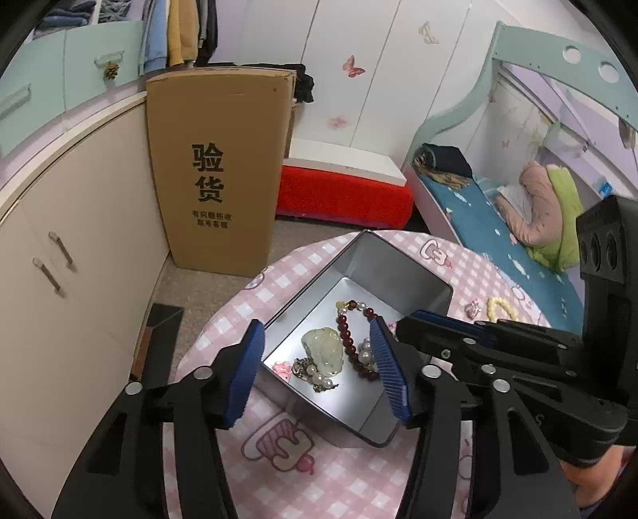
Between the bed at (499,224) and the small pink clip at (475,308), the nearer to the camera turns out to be the small pink clip.
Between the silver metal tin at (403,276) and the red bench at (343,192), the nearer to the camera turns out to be the silver metal tin.
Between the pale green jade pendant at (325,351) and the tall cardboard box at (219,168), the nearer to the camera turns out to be the pale green jade pendant.
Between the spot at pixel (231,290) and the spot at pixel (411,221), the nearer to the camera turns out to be the spot at pixel (231,290).
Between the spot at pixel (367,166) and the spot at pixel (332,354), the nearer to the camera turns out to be the spot at pixel (332,354).
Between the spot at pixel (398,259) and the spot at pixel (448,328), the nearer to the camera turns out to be the spot at pixel (448,328).
